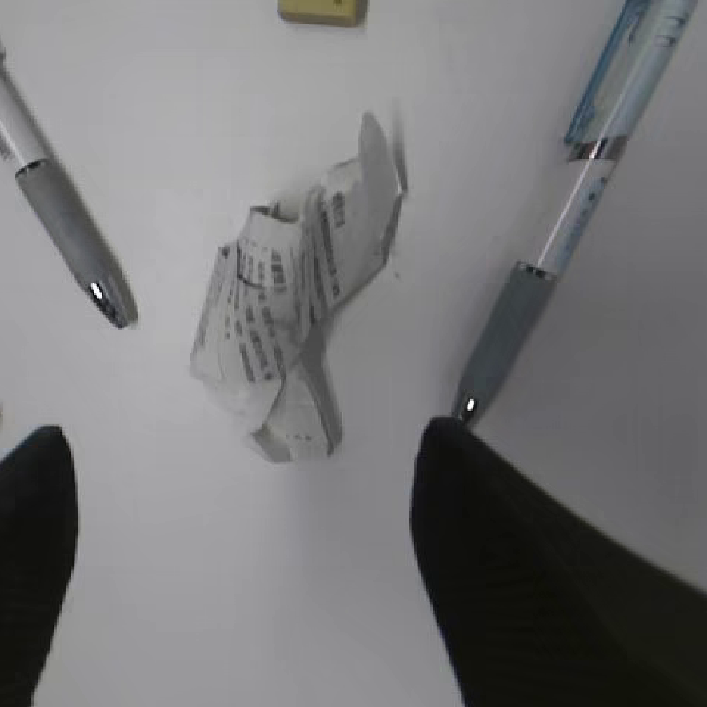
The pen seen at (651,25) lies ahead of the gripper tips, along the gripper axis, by 9.6 centimeters.
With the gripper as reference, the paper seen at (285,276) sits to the right.
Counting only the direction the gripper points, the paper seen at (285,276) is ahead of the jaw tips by 6.4 centimeters.
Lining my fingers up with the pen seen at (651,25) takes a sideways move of 10.4 centimeters right.
